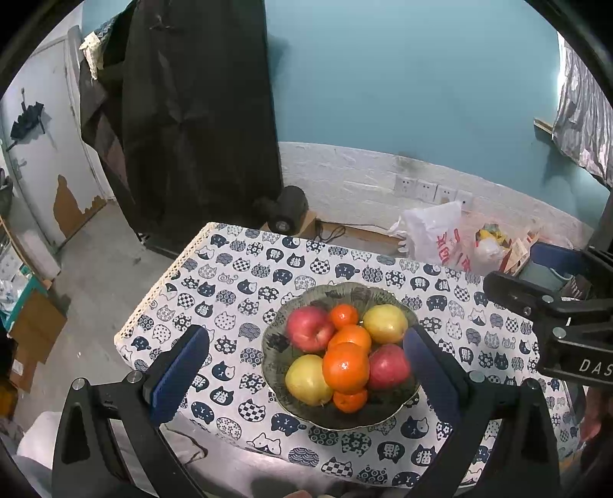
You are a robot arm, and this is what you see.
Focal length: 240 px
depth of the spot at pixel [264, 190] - 93.0 centimetres
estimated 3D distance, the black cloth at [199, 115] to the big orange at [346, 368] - 66.0 centimetres
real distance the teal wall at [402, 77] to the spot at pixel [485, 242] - 64.3 centimetres
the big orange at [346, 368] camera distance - 24.7 centimetres
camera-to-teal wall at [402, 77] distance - 56.2 centimetres
